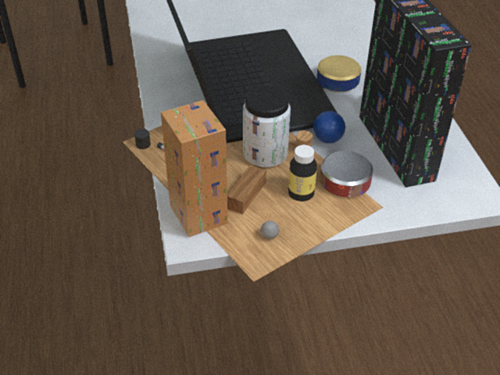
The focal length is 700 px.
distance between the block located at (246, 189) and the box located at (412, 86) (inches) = 11.9
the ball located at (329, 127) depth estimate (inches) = 47.4
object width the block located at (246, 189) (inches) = 1.4
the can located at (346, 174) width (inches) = 3.3
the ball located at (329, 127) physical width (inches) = 2.1
